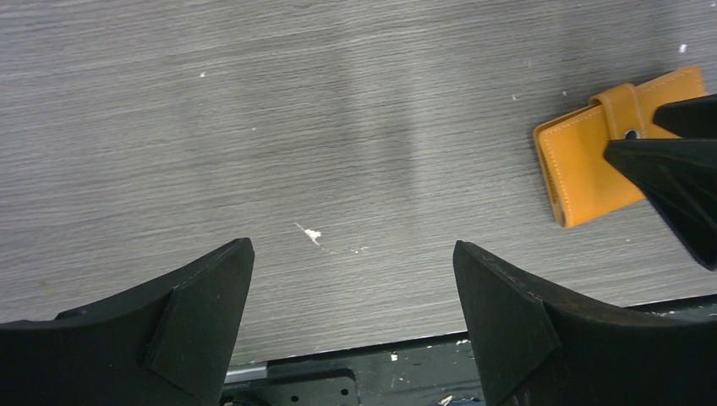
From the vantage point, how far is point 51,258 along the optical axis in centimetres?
25.8

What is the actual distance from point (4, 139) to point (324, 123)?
20.9cm

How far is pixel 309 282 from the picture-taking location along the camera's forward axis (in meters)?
0.272

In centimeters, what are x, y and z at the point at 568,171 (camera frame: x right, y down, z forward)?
(13.7, -2.1, 23.7)

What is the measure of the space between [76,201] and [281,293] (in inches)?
6.10

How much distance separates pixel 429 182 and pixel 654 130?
5.73 inches

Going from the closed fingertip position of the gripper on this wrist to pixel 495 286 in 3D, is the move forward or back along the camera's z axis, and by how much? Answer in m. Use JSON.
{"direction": "back", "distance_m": 0.043}

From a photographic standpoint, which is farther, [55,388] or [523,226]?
[523,226]

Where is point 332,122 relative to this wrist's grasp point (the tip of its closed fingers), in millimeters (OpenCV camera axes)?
(-14, -73, 93)

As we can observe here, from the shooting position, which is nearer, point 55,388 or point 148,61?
point 55,388

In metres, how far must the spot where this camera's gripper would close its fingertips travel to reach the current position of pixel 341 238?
0.115

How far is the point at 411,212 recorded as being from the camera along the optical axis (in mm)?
261

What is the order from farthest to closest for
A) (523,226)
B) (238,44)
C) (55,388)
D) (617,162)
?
(523,226), (238,44), (617,162), (55,388)

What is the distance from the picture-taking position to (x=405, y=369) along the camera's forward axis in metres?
0.295

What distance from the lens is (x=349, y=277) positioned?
10.71 inches

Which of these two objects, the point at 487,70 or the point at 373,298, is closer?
the point at 487,70

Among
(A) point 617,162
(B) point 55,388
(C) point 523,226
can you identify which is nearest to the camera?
(B) point 55,388

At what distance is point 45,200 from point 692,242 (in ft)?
1.273

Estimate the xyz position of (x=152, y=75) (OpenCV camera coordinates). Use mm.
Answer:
(-131, -82, 230)

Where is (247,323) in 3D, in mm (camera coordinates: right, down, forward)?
(-85, 91, 278)

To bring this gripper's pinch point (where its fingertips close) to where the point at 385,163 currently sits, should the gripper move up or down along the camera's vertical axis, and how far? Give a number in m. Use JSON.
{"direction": "up", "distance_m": 0.046}

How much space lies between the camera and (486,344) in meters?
0.113

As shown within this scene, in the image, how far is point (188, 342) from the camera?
0.094 meters

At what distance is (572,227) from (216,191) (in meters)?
0.259

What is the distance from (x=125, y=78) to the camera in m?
0.230

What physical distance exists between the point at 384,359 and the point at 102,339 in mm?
259

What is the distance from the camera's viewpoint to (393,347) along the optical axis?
29.0cm
